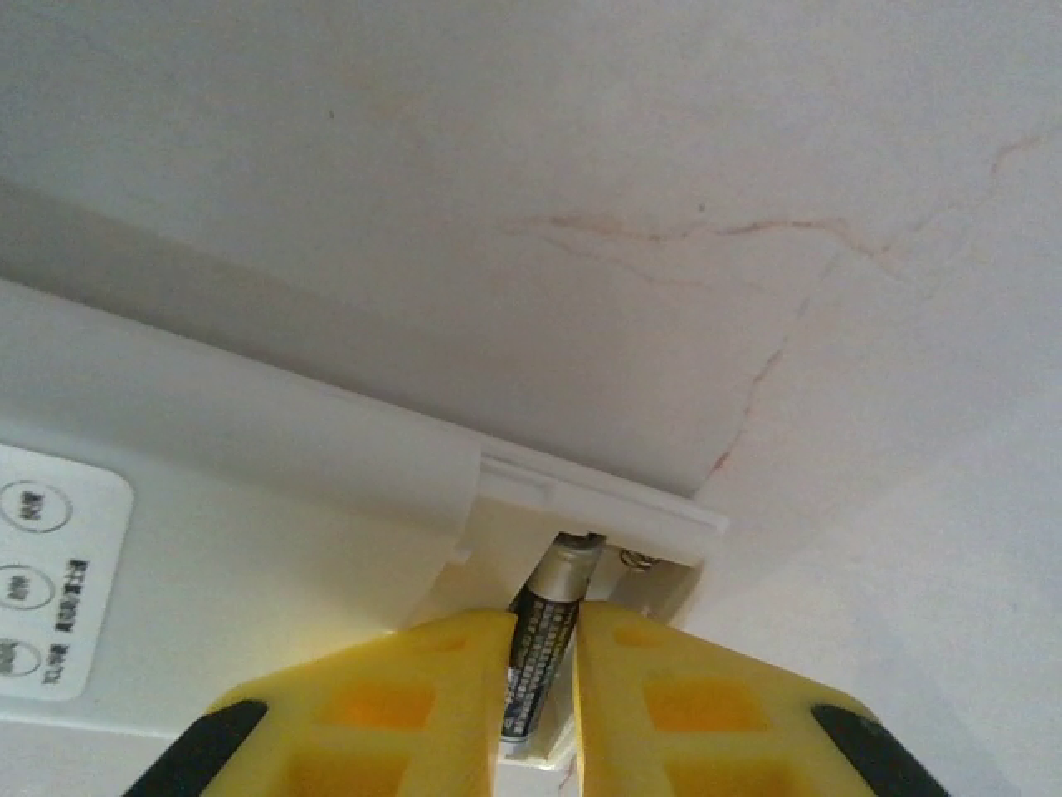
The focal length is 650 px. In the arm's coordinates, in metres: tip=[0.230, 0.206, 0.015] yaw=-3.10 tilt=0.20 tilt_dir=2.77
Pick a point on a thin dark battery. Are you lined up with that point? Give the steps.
Thin dark battery: pixel (551, 601)
Spot straight below the gripper: (537, 631)
Error right in the image ≈ 0.001 m
Error up in the image ≈ 0.010 m
Image right, in the arm's axes = (cos(yaw), sin(yaw)) = (cos(-3.10), sin(-3.10)) = (-0.999, -0.042)
Image up, in the arm's axes = (-sin(yaw), cos(yaw)) = (0.042, -0.999)
Move = error right × image right + error up × image up = 0.001 × (-0.999, -0.042) + 0.010 × (0.042, -0.999) = (-0.001, -0.010) m
Goal = tip + move = (0.230, 0.206) + (-0.001, -0.010) = (0.229, 0.196) m
Length of the move = √((-0.001)² + (-0.010)²) = 0.010 m
Lined up (within 0.02 m)? 0.010 < 0.02, so yes
